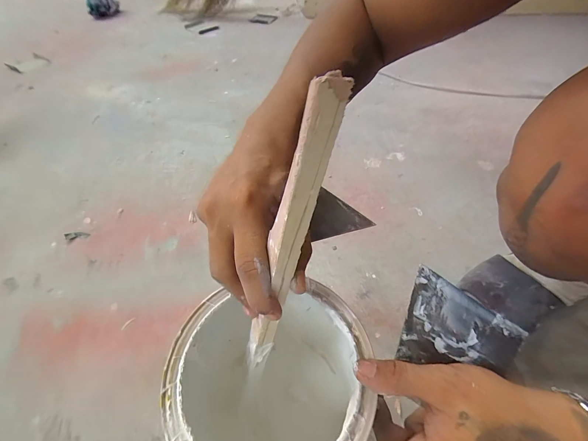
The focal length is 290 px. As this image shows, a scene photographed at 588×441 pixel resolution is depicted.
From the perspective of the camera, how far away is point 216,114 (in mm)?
898

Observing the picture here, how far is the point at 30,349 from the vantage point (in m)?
0.435

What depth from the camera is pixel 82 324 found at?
457 mm

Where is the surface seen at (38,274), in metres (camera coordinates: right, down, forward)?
(-0.474, 0.100, 0.533)

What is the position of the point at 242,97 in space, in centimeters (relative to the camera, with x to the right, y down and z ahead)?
(-17.3, -40.9, 95.6)

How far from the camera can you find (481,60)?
93.3 cm

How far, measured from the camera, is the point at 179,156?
757mm

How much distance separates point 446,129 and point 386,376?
780 mm

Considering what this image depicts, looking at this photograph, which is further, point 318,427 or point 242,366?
point 242,366

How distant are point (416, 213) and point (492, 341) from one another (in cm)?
39.3

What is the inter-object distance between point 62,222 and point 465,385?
0.745 m

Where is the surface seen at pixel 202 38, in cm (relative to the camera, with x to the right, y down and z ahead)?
(-46.9, -93.4, 147.3)

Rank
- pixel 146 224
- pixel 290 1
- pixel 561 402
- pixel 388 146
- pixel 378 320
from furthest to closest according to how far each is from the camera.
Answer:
pixel 290 1, pixel 388 146, pixel 146 224, pixel 378 320, pixel 561 402

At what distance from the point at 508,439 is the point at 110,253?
0.615m

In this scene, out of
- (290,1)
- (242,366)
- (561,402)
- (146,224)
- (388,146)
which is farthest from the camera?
(290,1)

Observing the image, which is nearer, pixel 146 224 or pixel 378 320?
pixel 378 320

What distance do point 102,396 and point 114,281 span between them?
182 mm

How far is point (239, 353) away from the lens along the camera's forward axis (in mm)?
394

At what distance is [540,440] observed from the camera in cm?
17.4

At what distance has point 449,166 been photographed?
0.674 m

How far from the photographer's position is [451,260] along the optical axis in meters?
0.518

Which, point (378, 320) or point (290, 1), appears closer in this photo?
point (378, 320)

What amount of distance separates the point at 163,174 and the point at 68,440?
51.5cm
